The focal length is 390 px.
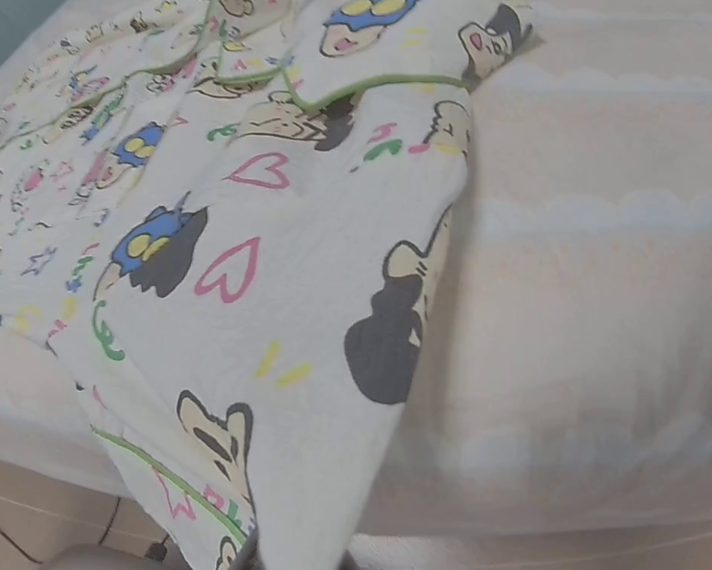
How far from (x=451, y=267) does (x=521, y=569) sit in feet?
1.571

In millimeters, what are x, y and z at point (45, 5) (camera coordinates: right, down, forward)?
(-1287, -1289, 1179)

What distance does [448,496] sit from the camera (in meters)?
0.118

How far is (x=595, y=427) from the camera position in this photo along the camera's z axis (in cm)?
10.3

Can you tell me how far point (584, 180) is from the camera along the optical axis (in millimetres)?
133

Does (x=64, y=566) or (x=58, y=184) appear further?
(x=64, y=566)

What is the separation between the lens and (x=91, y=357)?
0.117 m

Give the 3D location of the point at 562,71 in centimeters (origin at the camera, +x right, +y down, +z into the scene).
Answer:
(10.0, -10.0, 16.7)

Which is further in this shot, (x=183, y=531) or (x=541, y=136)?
(x=541, y=136)

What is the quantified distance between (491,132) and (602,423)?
0.112 meters

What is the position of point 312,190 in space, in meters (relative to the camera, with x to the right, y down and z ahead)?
(-0.013, -0.029, 0.121)

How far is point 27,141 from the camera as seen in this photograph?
278mm

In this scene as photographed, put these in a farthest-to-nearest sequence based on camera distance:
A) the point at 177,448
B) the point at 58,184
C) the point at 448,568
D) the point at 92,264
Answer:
1. the point at 448,568
2. the point at 58,184
3. the point at 92,264
4. the point at 177,448

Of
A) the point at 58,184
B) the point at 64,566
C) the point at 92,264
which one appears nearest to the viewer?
the point at 92,264

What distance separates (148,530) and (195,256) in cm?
60.2

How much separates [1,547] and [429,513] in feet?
3.000

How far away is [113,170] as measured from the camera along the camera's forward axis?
0.193m

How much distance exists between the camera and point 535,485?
11.3 centimetres

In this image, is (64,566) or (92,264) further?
(64,566)

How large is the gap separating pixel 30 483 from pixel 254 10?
2.854 ft

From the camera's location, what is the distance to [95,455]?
0.150 m

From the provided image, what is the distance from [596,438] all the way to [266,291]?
104 millimetres

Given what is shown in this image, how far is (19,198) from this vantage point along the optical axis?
0.734 feet
